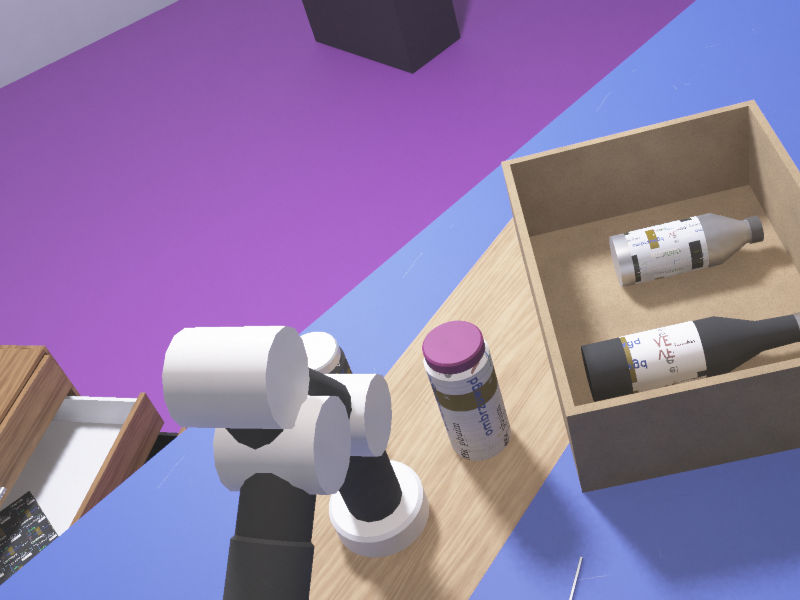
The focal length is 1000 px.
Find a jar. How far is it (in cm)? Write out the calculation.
Location: (466, 390)
Opposite edges: (437, 400), (497, 380)
Size in the image = √((497 - 437)² + (400 - 380)²) = 63 px
Actual size ≈ 6.1 cm
Depth = focal length × actual size / size in the image = 1000 × 6.1 / 63 = 96.8 cm
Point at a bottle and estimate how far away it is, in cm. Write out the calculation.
Location: (680, 246)
Opposite edges: (613, 262), (762, 227)
Size in the image = √((762 - 613)² + (262 - 227)²) = 153 px
Actual size ≈ 17.0 cm
Depth = focal length × actual size / size in the image = 1000 × 17.0 / 153 = 111.1 cm
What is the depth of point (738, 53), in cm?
143.7
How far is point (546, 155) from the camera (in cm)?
117.7
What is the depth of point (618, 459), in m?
0.94
